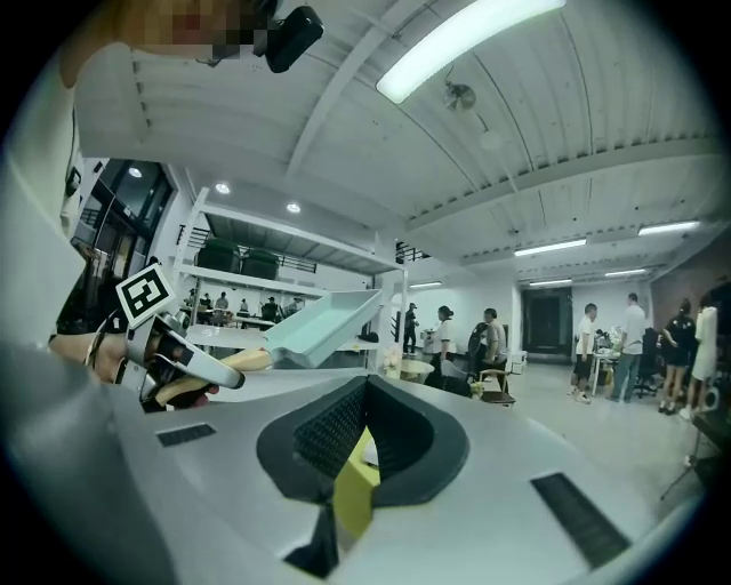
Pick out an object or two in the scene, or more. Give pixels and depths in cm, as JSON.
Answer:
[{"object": "pan", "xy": [324, 320], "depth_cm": 39.0}]

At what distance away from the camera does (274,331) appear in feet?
1.046

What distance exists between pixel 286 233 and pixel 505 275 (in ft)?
17.005

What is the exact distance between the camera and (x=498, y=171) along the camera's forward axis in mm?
1398

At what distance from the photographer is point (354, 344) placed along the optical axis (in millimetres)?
1463

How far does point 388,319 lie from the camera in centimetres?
228.6

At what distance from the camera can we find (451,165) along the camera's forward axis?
150.5 cm

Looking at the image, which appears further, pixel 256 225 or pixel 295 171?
pixel 295 171

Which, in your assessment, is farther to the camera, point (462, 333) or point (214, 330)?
point (462, 333)

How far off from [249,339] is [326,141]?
191.7cm

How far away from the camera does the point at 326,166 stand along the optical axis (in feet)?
5.605

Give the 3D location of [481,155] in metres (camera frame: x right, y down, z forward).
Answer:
(1.165, -1.387, 1.279)

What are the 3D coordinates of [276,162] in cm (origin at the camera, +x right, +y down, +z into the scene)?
(-104.4, -152.1, 160.4)

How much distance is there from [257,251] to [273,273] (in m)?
0.209

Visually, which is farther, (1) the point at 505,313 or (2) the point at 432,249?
(1) the point at 505,313

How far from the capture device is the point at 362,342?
1.637m

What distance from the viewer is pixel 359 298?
38.2 centimetres

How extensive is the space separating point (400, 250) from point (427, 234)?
2728 millimetres
